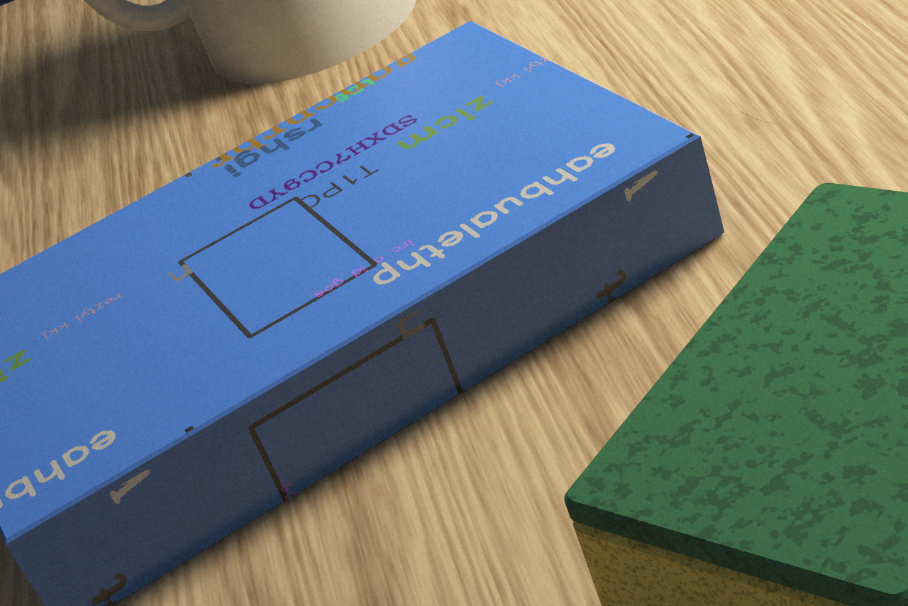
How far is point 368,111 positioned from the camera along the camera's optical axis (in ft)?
1.576

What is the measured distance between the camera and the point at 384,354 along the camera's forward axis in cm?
39.2

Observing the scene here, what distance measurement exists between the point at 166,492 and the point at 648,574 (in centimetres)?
12.5

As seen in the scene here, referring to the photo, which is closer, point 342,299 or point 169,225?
point 342,299

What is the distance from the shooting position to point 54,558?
37.0 centimetres

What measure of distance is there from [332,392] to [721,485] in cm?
11.8

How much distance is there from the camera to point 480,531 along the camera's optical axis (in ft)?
1.201

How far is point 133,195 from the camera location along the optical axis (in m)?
0.556

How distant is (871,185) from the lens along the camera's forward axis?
0.429 m

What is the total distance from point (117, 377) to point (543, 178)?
120mm

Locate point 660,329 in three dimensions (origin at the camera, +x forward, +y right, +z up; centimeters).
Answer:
(40.6, 5.2, -0.7)

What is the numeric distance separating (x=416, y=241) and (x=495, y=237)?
22 millimetres

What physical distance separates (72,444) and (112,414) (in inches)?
0.48

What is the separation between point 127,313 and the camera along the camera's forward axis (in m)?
0.427

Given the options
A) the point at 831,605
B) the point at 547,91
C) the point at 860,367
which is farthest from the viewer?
the point at 547,91

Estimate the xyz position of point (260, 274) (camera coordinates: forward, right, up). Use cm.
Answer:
(42.3, -5.1, 0.8)

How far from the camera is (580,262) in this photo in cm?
41.1

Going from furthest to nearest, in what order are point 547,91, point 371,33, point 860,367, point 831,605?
point 371,33
point 547,91
point 860,367
point 831,605

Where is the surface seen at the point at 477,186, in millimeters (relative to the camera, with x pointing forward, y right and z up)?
(426, 6, 31)

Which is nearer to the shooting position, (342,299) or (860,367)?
(860,367)

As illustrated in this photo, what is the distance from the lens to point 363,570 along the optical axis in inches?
14.47

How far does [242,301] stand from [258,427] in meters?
0.044

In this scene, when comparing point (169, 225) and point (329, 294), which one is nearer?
point (329, 294)
